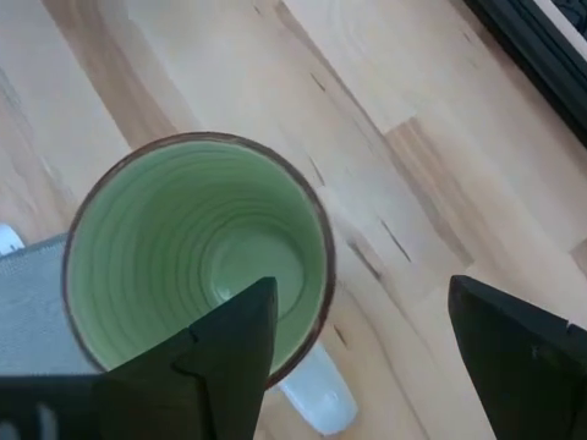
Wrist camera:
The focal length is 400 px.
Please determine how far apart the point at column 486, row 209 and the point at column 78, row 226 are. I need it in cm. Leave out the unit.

20.2

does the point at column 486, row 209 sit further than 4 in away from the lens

yes

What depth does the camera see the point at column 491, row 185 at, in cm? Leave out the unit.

22.5

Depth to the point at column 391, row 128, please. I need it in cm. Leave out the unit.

23.8

